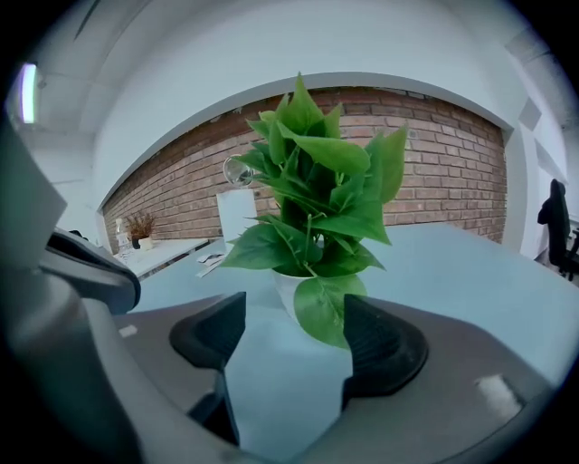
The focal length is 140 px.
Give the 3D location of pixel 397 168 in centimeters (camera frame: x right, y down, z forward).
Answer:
(8.6, -4.9, 9.0)

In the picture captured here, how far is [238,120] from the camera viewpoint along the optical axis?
56.5 cm

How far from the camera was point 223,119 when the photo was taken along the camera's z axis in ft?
1.877

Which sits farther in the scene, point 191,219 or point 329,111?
point 191,219

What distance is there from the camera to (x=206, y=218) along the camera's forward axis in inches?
28.67

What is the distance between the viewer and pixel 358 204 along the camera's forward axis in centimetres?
10.1

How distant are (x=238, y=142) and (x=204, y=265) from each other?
59.0cm

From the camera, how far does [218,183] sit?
664 millimetres

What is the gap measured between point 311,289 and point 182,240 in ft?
3.325

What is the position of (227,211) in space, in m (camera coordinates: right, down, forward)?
(-0.208, -0.055, 0.413)

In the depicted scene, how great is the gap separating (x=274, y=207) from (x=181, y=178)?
0.665m

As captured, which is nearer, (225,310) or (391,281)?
(225,310)

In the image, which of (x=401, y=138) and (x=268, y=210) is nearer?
(x=401, y=138)

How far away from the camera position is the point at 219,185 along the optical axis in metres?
0.665

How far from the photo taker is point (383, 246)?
365 millimetres

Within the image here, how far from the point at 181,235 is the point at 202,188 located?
398mm

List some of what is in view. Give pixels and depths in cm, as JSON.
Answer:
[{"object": "pot", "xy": [288, 289], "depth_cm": 13.9}]

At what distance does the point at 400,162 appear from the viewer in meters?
0.087
